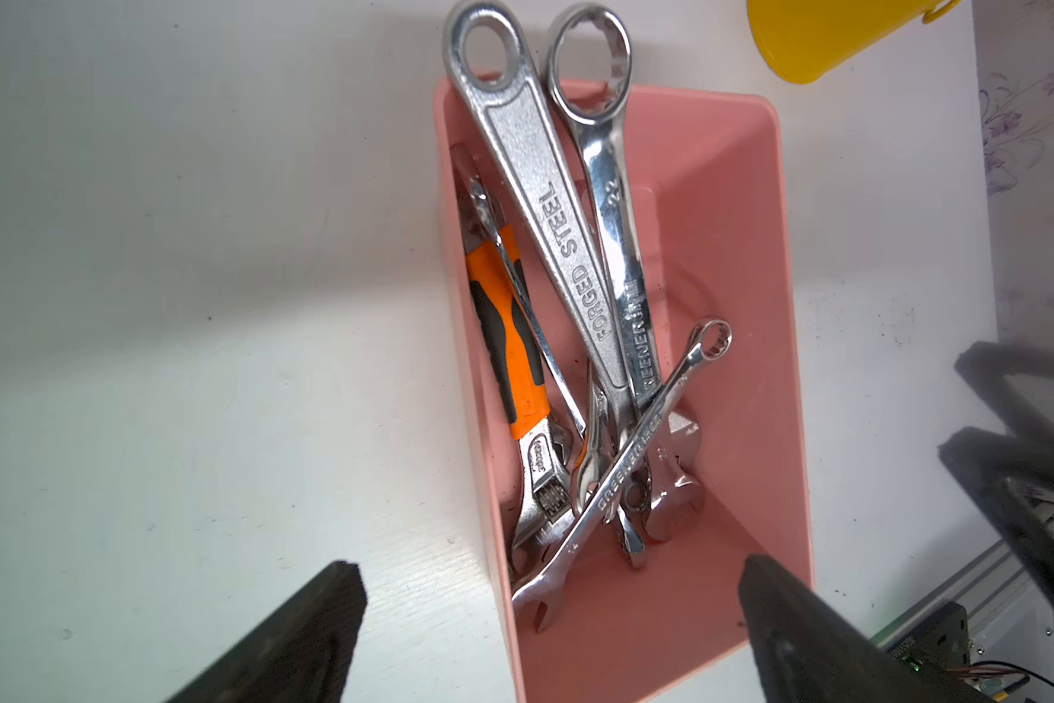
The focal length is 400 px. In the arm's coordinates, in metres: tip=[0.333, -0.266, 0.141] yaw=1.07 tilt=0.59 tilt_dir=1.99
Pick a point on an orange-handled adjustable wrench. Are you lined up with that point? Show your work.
Orange-handled adjustable wrench: at (508, 345)
Going straight down, the gripper lands at: (463, 449)
Offset right in the image ≈ 0.018 m
Offset up in the image ≈ 0.053 m
Image right, in the arm's axes = (cos(yaw), sin(yaw)) = (cos(1.07), sin(1.07)) = (0.480, 0.877)
Image up, in the arm's axes = (-sin(yaw), cos(yaw)) = (-0.877, 0.480)
Move = offset right * image right + offset up * image up = 0.018 * (0.480, 0.877) + 0.053 * (-0.877, 0.480) = (-0.038, 0.041) m
Target = tip + move = (0.333, -0.266) + (-0.038, 0.041) = (0.295, -0.225) m
Distance to move = sqrt((-0.038)^2 + 0.041^2) = 0.056 m
Lined up (within 0.02 m)? 0.056 >= 0.02, so no
